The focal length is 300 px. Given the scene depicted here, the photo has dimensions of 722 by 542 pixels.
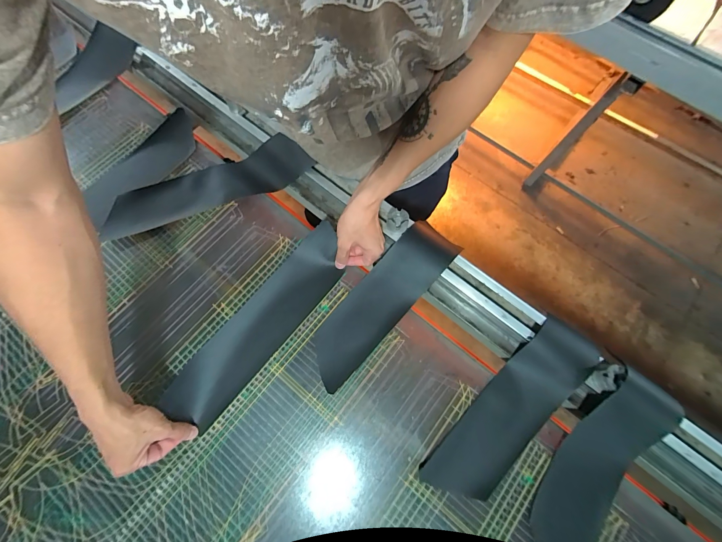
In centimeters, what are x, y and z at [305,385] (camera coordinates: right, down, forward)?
(-8.7, 18.0, 47.6)

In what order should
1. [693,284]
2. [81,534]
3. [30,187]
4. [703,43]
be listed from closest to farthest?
[30,187] < [81,534] < [703,43] < [693,284]

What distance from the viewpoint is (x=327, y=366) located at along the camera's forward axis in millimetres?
483

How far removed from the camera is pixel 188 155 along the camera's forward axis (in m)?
0.601

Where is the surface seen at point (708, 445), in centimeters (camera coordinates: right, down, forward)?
(46.8, 23.5, 40.9)

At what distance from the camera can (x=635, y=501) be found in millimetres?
423

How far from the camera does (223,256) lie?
21.41 inches

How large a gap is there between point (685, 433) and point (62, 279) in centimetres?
78.6

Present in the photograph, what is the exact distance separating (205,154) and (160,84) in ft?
0.715

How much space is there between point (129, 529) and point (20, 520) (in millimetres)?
157

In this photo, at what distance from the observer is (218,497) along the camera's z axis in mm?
431

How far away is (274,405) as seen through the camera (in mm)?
470

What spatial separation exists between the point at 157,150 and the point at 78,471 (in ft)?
1.827

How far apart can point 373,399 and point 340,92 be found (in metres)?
0.415

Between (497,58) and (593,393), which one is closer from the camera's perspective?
(497,58)

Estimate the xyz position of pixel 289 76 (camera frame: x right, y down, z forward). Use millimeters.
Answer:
(-61, -164, 256)

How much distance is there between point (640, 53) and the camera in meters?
0.751

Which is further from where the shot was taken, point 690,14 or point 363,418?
point 690,14

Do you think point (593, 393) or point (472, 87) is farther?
point (593, 393)

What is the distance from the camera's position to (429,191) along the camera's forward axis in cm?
73.4

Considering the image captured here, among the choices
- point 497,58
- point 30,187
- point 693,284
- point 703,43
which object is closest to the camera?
point 30,187

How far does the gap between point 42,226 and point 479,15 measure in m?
0.419

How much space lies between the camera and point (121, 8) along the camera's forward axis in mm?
196
